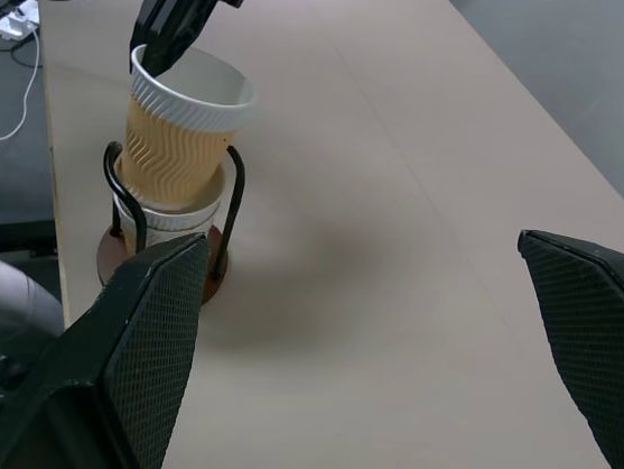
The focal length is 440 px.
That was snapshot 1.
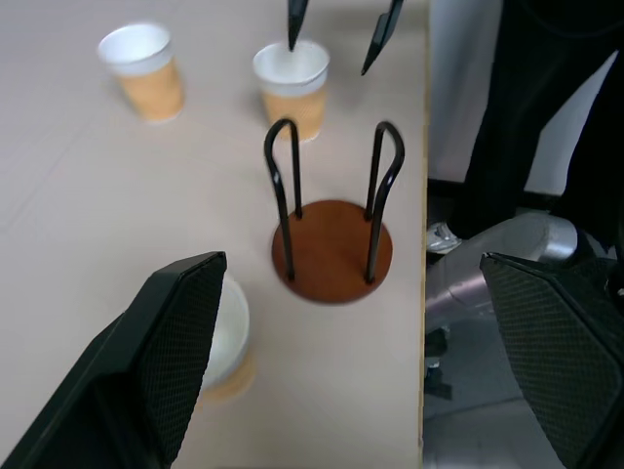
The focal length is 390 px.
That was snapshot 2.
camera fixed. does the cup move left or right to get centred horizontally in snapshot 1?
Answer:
Right.
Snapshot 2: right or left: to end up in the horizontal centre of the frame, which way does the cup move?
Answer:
Right.
